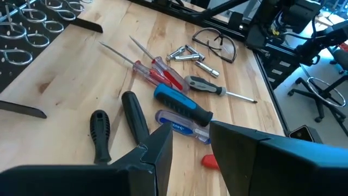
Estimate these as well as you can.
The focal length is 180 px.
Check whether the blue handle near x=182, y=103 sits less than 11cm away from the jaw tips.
Nope

